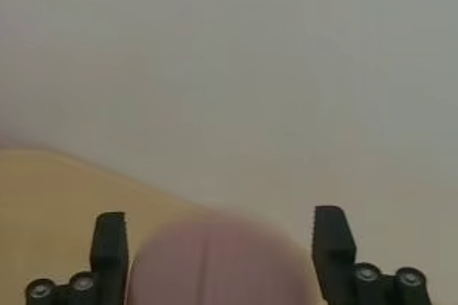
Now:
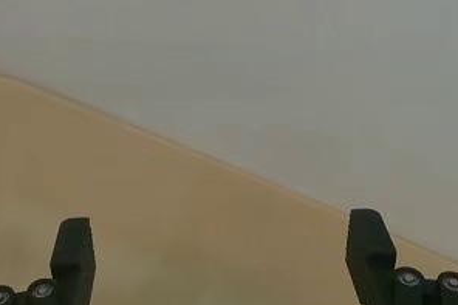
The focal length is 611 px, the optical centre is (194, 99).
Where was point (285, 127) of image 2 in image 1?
[310, 198]
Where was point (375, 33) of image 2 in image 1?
[390, 114]
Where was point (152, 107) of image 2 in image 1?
[186, 179]
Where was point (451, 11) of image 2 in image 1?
out of view
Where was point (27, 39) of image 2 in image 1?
[72, 118]
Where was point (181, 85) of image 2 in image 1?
[213, 160]
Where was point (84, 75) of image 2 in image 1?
[124, 149]
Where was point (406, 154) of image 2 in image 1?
[424, 223]
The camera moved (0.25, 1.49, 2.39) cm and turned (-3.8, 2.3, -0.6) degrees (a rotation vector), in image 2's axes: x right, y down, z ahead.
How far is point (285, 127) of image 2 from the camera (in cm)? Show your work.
In image 1: (310, 198)
Lens distortion: small
Without the rotation = (310, 198) rotated by (3.8, -2.3, 0.6) degrees = (283, 157)
Disparity in y = 157 - 127 = 30 px
Pixels from centre = 157 - 99 = 58 px
Depth = (focal length * move down - pixels from centre * move ahead) / disparity = (611 * 1.49 - 58 * 2.39) / 30 = (910.39 - 138.62) / 30 = 771.77 / 30 = 25.7 cm
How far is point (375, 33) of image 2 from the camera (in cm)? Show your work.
In image 1: (390, 114)
Lens distortion: small
Without the rotation = (390, 114) rotated by (3.8, -2.3, 0.6) degrees = (363, 75)
Disparity in y = 75 - 33 = 42 px
Pixels from centre = 75 - 99 = -24 px
Depth = (focal length * move down - pixels from centre * move ahead) / disparity = (611 * 1.49 - (-24) * 2.39) / 42 = (910.39 - (-57.36)) / 42 = 967.75 / 42 = 23.0 cm
